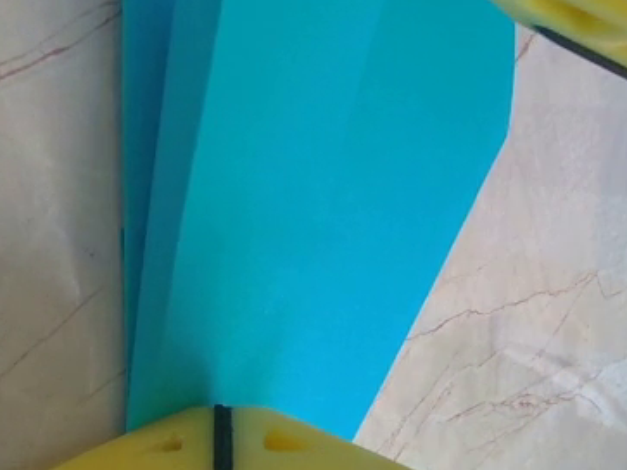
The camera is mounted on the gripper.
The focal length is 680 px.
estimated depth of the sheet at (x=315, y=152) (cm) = 9.7
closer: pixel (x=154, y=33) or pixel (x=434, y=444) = pixel (x=154, y=33)
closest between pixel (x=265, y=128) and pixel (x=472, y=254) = pixel (x=265, y=128)
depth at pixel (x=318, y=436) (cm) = 8.2
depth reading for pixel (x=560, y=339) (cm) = 19.9
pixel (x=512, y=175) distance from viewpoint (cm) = 15.6
